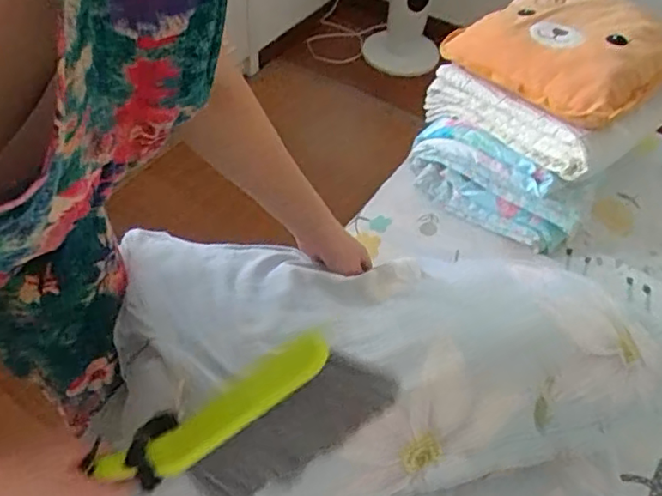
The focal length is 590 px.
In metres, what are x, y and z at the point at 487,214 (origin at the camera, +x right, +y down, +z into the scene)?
(0.273, -0.059, 1.057)

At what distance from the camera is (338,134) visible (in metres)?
2.328

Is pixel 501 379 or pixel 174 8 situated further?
pixel 501 379

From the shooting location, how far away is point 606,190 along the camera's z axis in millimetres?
1216

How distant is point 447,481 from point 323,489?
141mm

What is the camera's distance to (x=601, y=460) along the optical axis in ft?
2.429

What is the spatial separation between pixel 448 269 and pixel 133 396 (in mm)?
401

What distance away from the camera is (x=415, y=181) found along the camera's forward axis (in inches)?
43.53

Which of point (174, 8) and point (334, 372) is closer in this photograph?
point (174, 8)

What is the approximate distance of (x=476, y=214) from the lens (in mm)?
1066

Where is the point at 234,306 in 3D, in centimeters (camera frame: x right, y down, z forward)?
(-10.5, 6.4, 63.8)

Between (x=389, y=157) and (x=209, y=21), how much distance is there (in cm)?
196.3

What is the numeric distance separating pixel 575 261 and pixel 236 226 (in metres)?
1.033

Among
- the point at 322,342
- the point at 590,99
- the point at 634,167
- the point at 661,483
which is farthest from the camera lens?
the point at 634,167

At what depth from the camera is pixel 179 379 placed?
1.840 ft

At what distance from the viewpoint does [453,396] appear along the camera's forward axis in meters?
0.588

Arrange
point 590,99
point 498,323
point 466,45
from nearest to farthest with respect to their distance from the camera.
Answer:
1. point 498,323
2. point 590,99
3. point 466,45

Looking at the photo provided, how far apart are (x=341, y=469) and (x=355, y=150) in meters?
1.839

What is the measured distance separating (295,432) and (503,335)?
28.6 centimetres

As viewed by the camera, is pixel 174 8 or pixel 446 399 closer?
pixel 174 8

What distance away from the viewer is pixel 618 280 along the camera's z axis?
1060 mm

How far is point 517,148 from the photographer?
40.18 inches

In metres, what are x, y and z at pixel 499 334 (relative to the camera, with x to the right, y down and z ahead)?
(0.180, 0.093, 0.649)
